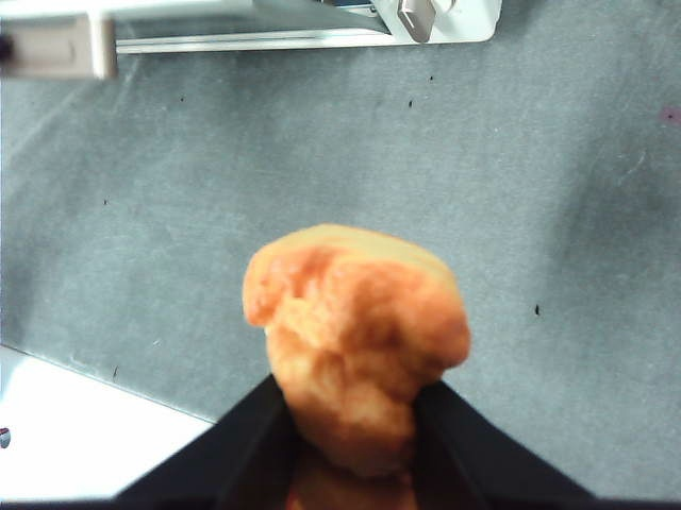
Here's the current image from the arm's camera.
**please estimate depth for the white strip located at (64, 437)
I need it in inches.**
approx. 17.0 inches

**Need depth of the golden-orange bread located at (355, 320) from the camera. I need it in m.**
approx. 0.087 metres

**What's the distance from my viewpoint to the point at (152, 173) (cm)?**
approx. 43.6 centimetres

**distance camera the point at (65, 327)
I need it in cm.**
approx. 45.5 centimetres

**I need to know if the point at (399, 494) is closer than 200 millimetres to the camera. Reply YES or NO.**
YES

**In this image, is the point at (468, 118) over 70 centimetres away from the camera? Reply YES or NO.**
NO

